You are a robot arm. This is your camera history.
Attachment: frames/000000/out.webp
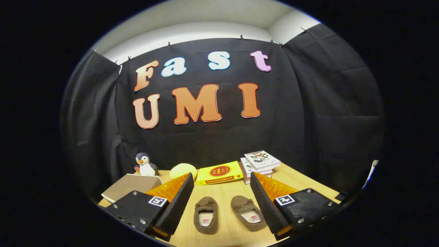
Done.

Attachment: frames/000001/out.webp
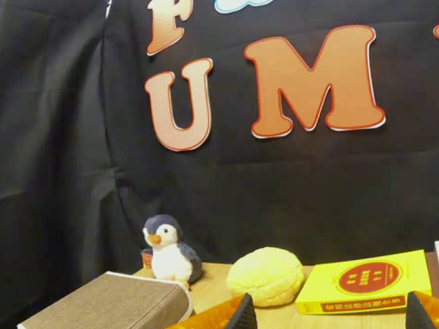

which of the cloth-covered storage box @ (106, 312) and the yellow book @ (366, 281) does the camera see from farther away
Measured from the camera, the farther of the cloth-covered storage box @ (106, 312) and the yellow book @ (366, 281) is the yellow book.
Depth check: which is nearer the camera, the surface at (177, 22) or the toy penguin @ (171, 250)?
Of the surface at (177, 22) and the toy penguin @ (171, 250), nearest the camera position is the toy penguin @ (171, 250).
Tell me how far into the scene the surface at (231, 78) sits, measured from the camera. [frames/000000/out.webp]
The estimated depth of the surface at (231, 78) from the camera is 82.2 cm.
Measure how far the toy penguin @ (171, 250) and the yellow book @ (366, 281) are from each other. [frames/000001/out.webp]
Straight-line distance, the toy penguin @ (171, 250) to the yellow book @ (366, 281): 48.0 cm.
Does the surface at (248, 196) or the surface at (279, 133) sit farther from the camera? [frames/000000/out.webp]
Depth comparison of the surface at (248, 196) and the surface at (279, 133): the farther is the surface at (279, 133).
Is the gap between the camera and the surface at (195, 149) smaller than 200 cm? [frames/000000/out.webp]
yes
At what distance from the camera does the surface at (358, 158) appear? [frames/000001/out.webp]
The surface at (358, 158) lies at roughly 70.5 cm from the camera.
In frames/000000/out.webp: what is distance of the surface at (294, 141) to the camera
The distance between the lens and the surface at (294, 141) is 89.8 cm.
